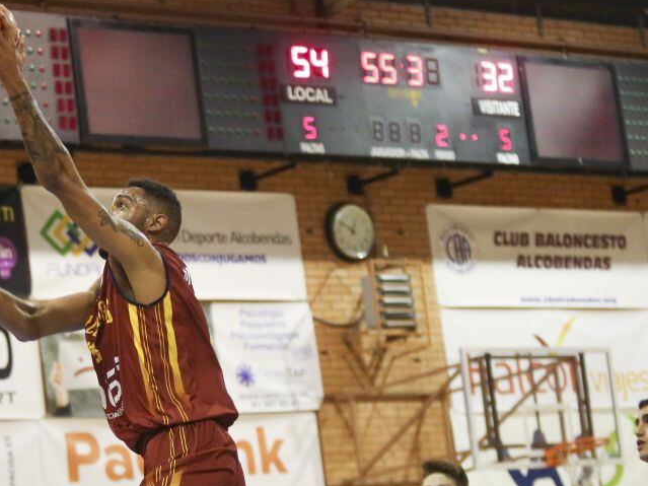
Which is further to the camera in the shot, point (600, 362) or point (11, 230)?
point (600, 362)

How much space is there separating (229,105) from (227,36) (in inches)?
25.7

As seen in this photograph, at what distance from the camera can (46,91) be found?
1229 centimetres

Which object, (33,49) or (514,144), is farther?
(514,144)

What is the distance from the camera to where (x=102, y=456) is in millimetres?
13421

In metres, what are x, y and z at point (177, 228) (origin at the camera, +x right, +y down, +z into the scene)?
(-0.59, -0.06, 6.19)

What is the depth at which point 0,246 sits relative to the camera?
43.6 feet

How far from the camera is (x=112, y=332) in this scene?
5.82 m

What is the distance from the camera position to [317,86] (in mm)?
13743

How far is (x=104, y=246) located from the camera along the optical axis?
5.61 metres

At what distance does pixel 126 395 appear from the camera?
227 inches

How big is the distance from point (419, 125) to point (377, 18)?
8.37 ft

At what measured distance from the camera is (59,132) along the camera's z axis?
12320 millimetres

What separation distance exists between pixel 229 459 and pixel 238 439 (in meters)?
8.39

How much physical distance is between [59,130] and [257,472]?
12.6ft

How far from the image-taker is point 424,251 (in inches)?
627

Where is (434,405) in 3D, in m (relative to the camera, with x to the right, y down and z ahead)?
(1.11, 1.63, 15.44)

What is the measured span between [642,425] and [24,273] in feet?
21.0

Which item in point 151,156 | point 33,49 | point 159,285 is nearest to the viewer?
point 159,285

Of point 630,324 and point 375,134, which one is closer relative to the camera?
point 375,134

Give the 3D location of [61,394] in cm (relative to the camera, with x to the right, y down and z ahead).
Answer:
(-230, 132, 1332)

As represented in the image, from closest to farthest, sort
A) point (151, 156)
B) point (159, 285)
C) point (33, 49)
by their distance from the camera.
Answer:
point (159, 285) < point (33, 49) < point (151, 156)

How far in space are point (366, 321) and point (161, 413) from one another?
946cm
